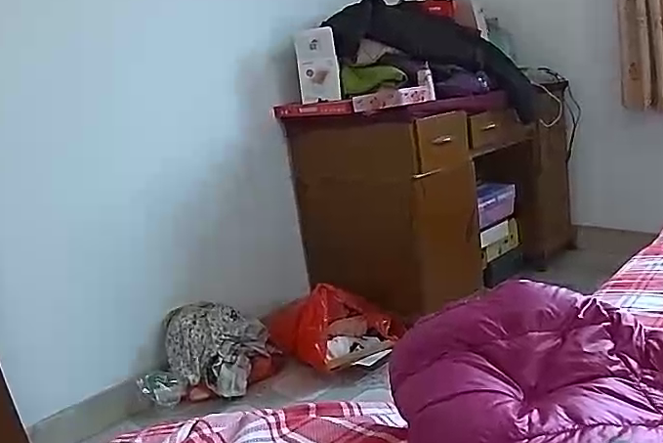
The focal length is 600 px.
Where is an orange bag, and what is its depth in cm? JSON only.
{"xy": [302, 327], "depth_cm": 183.8}
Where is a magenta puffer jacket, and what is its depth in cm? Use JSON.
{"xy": [513, 384], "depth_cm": 43.1}
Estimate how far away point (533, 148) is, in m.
2.267
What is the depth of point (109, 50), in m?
1.584
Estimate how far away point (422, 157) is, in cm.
174.7
